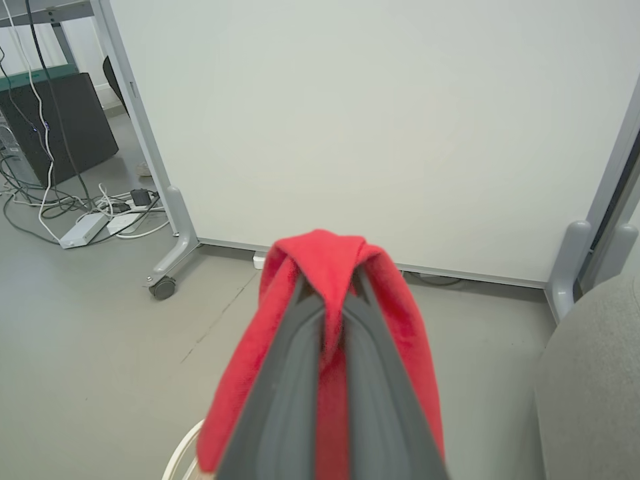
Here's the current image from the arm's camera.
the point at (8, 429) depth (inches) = 24.3
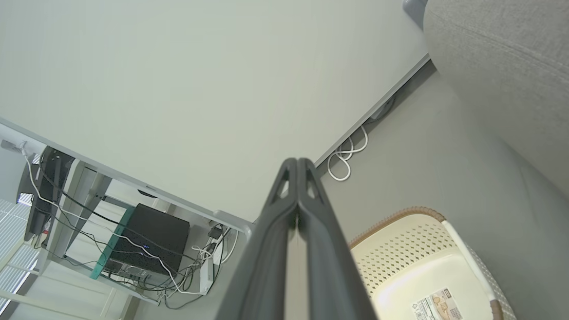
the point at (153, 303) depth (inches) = 78.5
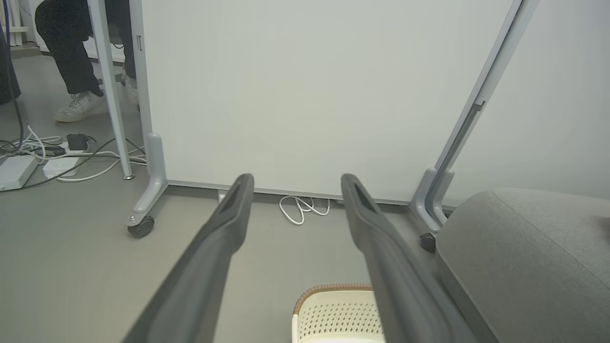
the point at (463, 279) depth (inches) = 22.0
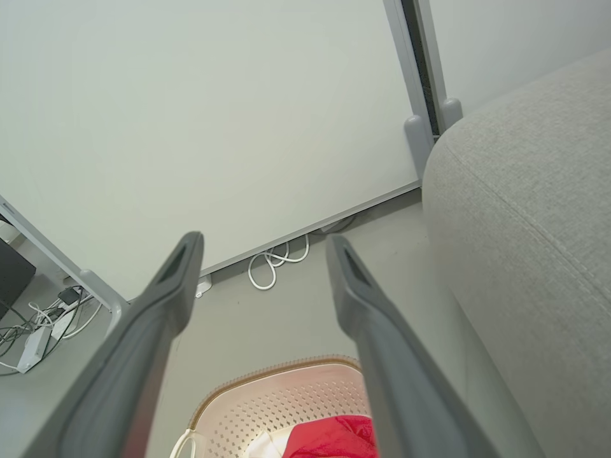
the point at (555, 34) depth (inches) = 25.1
